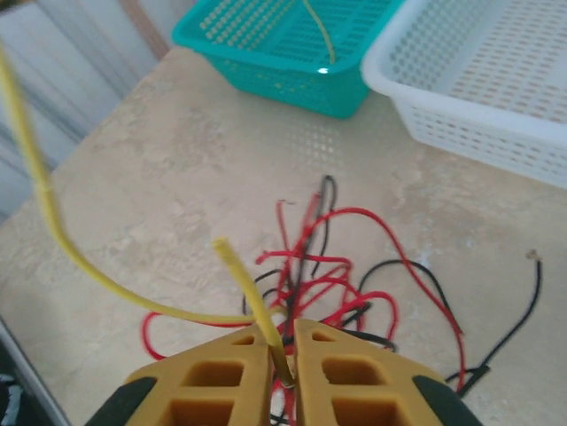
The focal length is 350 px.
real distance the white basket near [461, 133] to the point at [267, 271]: 214 mm.
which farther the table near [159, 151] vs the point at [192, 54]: The point at [192, 54].
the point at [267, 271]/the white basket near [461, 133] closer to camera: The white basket near [461, 133].
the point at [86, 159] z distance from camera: 537 mm.
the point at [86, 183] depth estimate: 507 mm.
